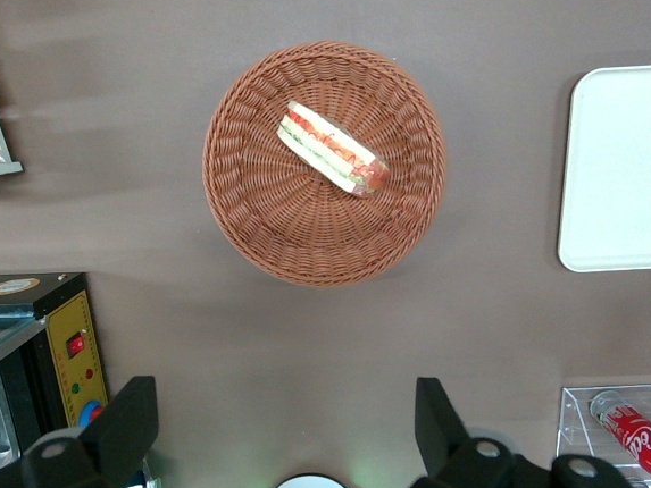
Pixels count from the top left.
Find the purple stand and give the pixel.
I'd need a view that shows the purple stand, and this one doesn't.
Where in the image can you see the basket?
x=252, y=193
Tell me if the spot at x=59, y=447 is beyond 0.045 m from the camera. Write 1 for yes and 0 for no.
1
